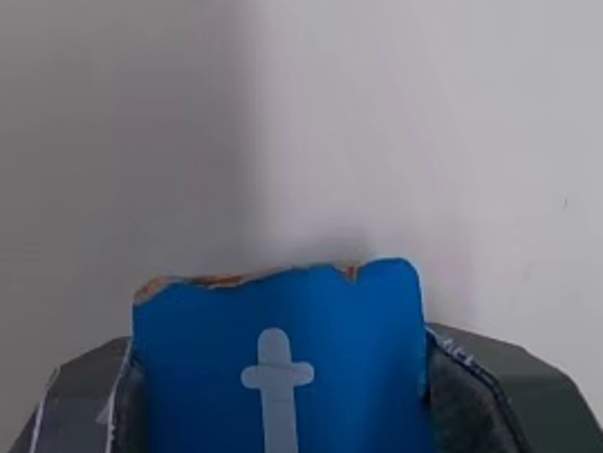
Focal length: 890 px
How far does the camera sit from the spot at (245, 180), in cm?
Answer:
11.2
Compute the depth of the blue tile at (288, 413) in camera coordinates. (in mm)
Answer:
90
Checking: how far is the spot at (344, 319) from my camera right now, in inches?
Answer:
3.7
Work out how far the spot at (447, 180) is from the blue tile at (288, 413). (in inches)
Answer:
1.5
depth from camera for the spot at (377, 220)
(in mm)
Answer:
112
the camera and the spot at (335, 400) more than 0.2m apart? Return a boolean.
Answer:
false
